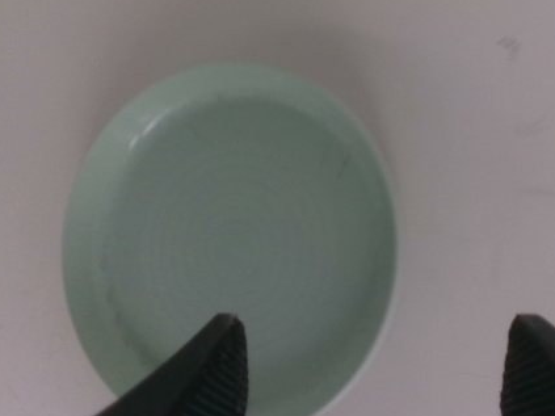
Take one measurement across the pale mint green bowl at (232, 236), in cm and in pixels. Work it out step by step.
Actual span ≈ 17.7 cm
Edges: (72, 194), (391, 291)
Span in pixels = √((391 − 72)² + (291 − 194)²) = 333 px
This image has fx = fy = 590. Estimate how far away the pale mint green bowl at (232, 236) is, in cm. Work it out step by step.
Distance = focal length × actual span ÷ span in pixels = 590 × 17.7 ÷ 333 = 31.4 cm
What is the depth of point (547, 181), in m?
0.278
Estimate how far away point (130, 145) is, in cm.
33.2
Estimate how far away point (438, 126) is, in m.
0.294
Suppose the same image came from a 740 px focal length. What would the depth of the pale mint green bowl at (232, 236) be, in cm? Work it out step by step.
Distance = focal length × actual span ÷ span in pixels = 740 × 17.7 ÷ 333 = 39.3 cm
